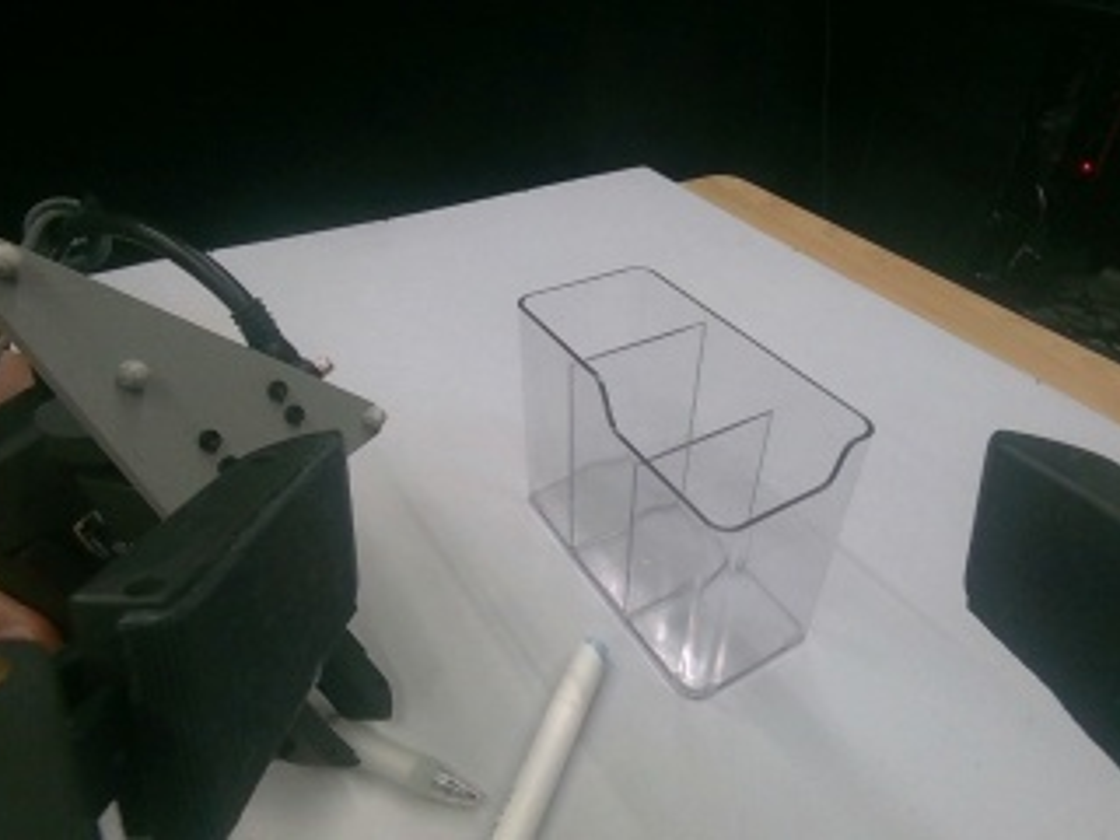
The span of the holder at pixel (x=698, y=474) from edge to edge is 15 cm.
